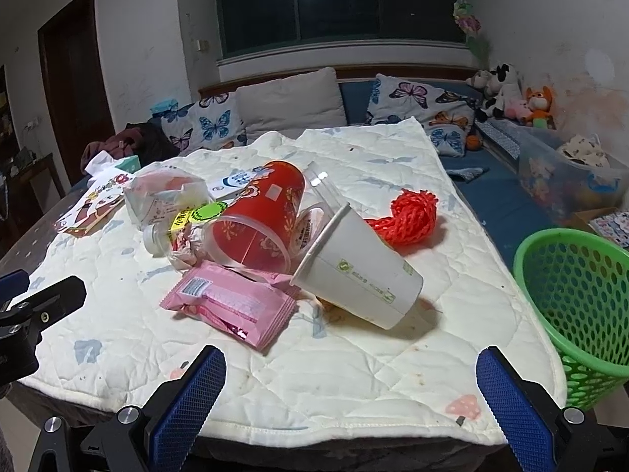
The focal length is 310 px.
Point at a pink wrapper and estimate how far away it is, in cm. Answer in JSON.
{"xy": [231, 299], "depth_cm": 24.9}
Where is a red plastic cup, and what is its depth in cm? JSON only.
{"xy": [260, 225], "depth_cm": 24.9}
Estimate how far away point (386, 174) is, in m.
0.502
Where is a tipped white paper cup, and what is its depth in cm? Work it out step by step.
Location: (365, 279)
Edge pixels: (314, 238), (406, 316)
Apparent span = √((406 − 314)² + (316 − 238)²) = 121 px
Physical span ≈ 8.7 cm
Distance = focal length × physical span / apparent span = 310 × 8.7 / 121 = 22.3 cm
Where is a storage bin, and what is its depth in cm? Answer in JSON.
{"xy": [574, 183], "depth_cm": 78.4}
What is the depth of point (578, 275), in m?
0.423
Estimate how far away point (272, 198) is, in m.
0.283
